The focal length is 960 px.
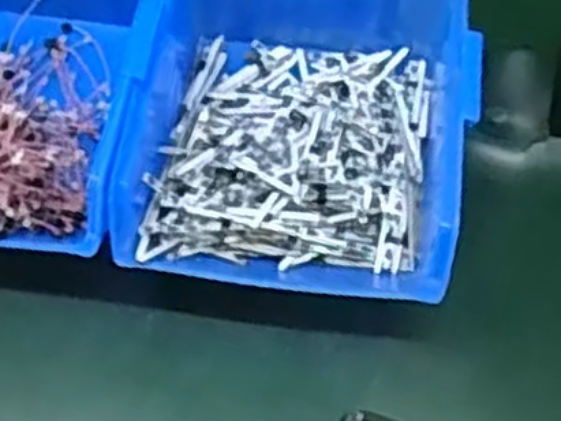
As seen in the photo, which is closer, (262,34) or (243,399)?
(243,399)

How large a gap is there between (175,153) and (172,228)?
35 mm

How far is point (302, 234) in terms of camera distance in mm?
376

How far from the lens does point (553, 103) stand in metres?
0.408

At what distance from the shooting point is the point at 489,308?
0.380 meters

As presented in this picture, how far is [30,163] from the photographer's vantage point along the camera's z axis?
1.225ft

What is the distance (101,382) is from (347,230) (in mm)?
111

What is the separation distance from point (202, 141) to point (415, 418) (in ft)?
0.457

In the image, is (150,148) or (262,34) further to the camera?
(262,34)

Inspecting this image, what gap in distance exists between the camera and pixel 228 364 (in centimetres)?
36.9

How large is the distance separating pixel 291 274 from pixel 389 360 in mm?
50

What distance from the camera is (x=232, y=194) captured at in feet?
1.255

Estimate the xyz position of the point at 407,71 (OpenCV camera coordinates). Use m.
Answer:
(0.056, -0.061, 0.418)

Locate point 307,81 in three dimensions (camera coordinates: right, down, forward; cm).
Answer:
(1.2, -5.6, 41.8)

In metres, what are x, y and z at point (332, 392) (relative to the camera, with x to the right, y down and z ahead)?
(0.019, 0.068, 0.361)

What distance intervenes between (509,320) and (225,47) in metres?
0.170

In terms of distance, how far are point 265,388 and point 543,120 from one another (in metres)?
0.165

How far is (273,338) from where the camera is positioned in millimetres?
374

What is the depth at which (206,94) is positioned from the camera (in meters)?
0.413

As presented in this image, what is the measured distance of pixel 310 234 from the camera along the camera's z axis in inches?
14.83

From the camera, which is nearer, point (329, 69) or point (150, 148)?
point (150, 148)
